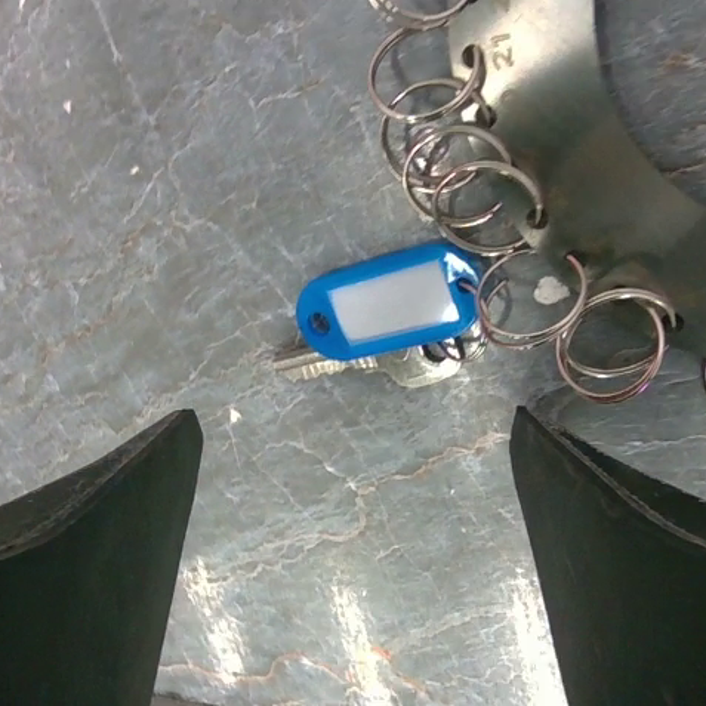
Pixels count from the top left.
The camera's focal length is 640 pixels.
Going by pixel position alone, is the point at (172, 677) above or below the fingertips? below
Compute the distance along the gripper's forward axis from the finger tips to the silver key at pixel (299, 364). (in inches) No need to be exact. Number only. 1
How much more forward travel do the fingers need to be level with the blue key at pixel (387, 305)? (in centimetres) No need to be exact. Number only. 2
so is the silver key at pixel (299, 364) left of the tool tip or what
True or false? true
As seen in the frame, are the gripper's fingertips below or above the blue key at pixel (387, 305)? below
